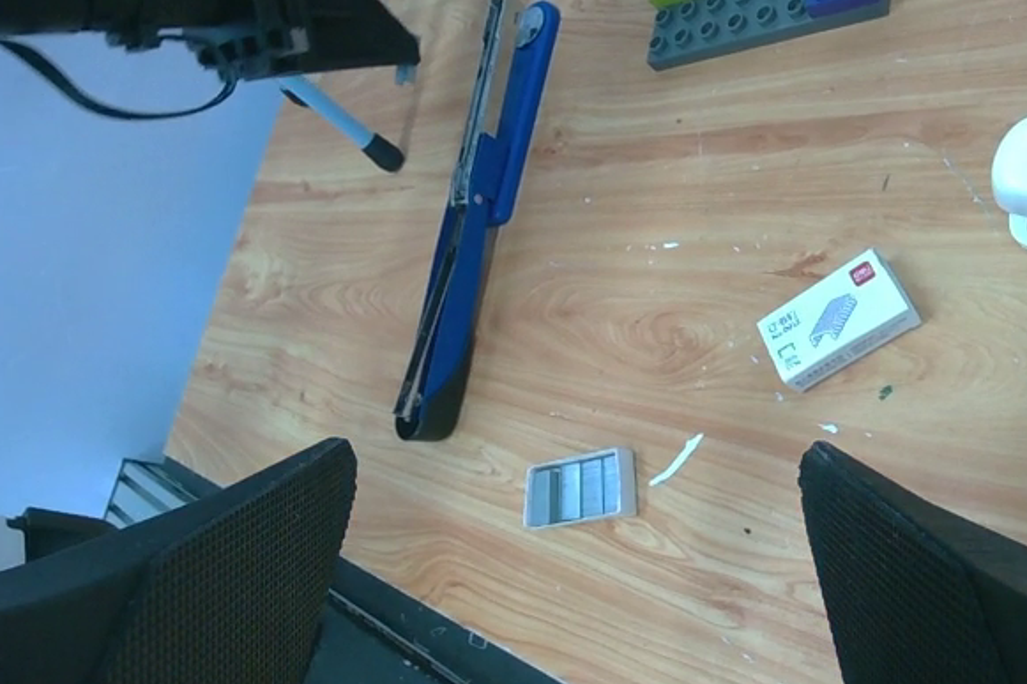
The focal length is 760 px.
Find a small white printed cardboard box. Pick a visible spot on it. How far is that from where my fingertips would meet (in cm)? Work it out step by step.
Where the fingertips would meet: at (574, 456), depth ≈ 14.9 cm
Small white printed cardboard box: at (847, 315), depth ≈ 28.6 cm
Forward = object depth - fingertip depth = 28.6 - 14.9 = 13.7 cm
Right of the fingertips ≈ 9.7 cm
Down from the fingertips ≈ -3.5 cm
Distance = sqrt(forward^2 + right^2 + down^2) = sqrt(13.7^2 + 9.7^2 + (-3.5)^2) = 17.1 cm
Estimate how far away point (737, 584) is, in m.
0.303
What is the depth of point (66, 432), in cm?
70.0
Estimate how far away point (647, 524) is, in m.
0.338
